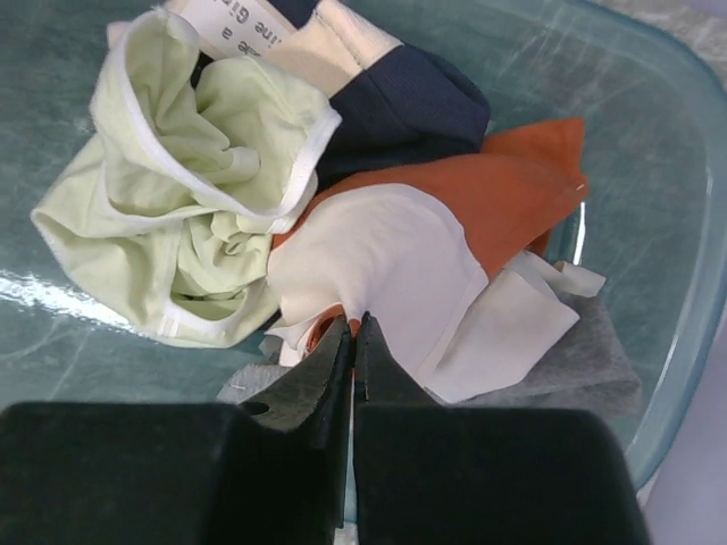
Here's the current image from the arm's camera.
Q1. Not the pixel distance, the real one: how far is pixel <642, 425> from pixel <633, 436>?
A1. 1.1 centimeters

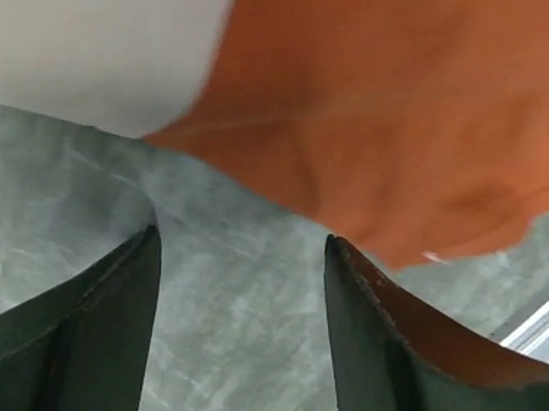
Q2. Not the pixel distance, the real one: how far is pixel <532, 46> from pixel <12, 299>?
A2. 15.2 centimeters

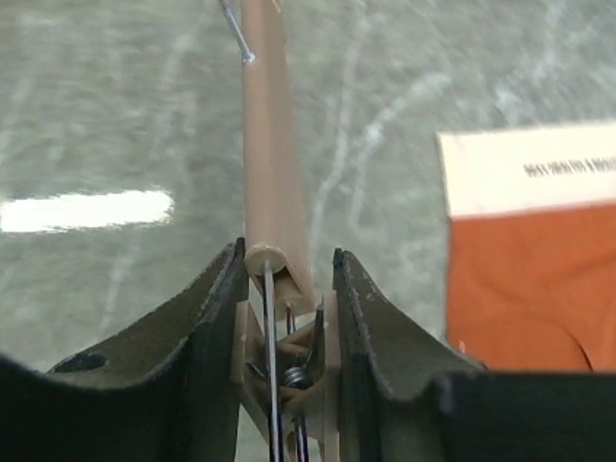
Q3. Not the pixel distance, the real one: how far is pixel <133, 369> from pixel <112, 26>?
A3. 40.4 centimeters

